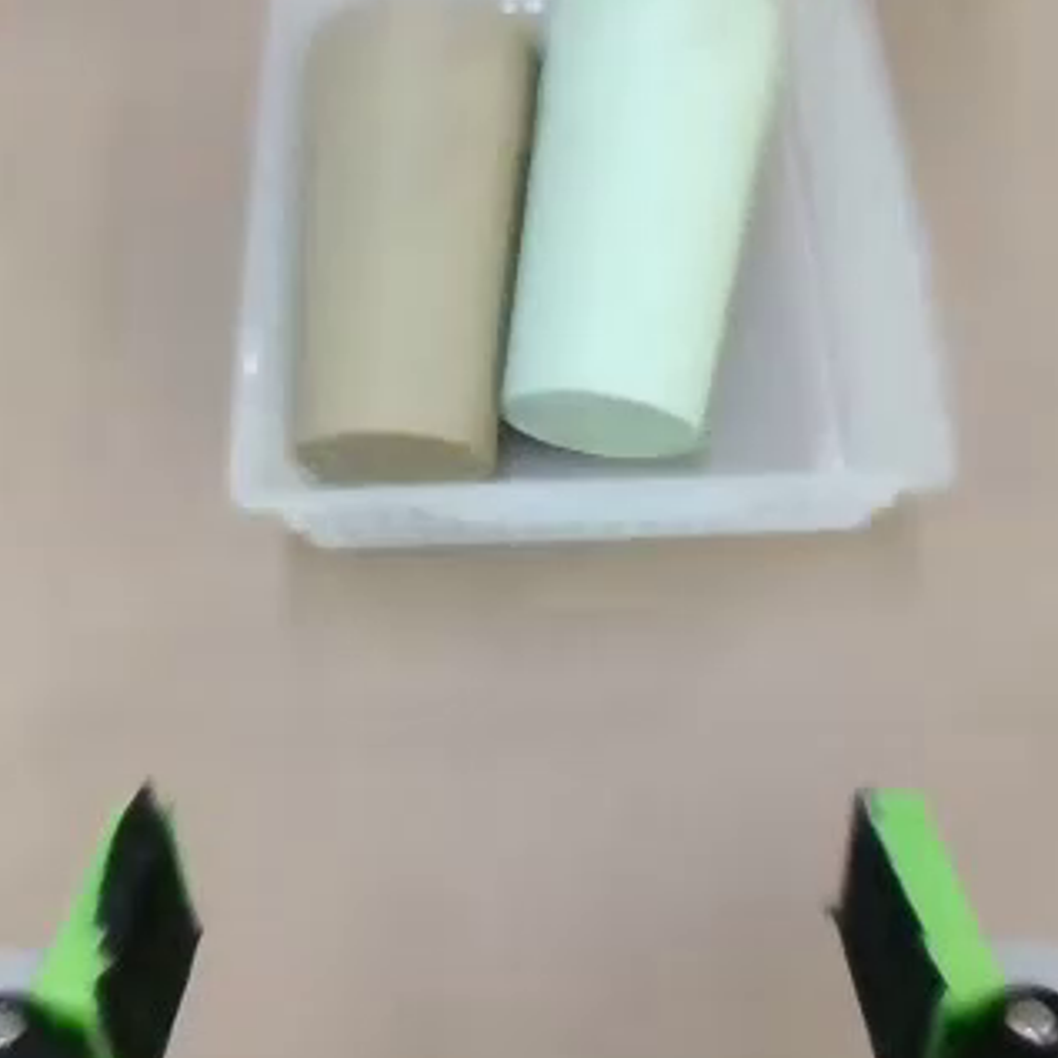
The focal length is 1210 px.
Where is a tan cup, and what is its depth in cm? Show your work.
Location: (405, 231)
Opposite edges: (303, 235), (513, 242)
Size in the image = √((513 - 303)² + (242 - 235)²) = 210 px
Actual size ≈ 6.7 cm
Distance = focal length · actual size / size in the image = 1210 · 6.7 / 210 = 38.6 cm
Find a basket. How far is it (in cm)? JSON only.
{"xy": [582, 508], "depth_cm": 35.2}
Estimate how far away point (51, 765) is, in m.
0.387
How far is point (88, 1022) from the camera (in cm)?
9.0
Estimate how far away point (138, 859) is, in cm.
11.7
